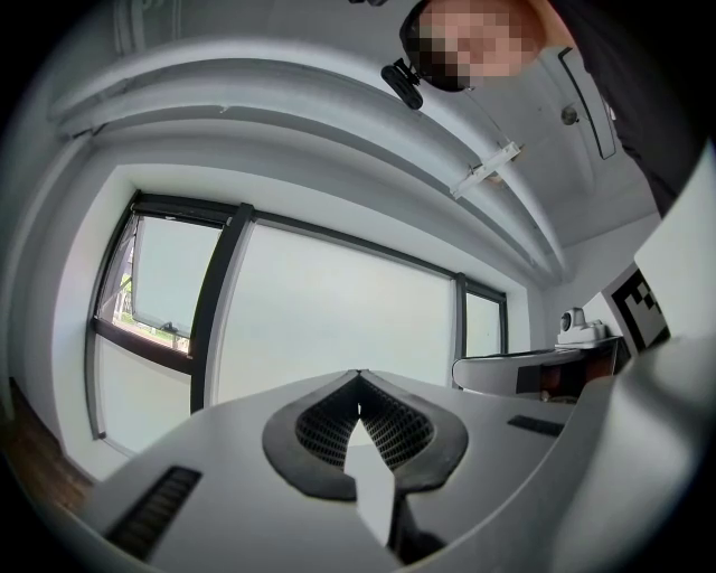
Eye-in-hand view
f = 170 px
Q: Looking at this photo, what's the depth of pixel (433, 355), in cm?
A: ~113.6 cm.
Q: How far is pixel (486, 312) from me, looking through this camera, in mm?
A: ~1420 mm.
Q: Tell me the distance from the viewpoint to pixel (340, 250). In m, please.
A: ~1.004 m.
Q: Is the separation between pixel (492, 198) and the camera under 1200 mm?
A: Yes.
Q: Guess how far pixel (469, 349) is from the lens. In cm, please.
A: ~124.1 cm.
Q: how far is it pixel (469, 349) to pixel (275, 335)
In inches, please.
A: ~57.5 in.
